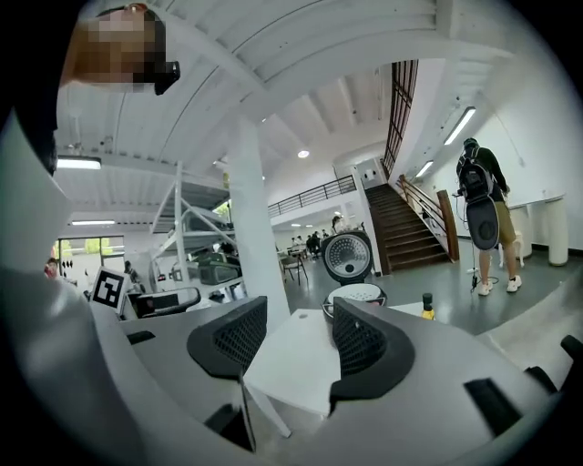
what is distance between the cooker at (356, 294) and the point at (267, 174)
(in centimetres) Close to 771.7 cm.
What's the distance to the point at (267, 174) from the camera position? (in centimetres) It's roughly 719.7 cm from the lens.
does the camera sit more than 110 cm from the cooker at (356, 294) No.
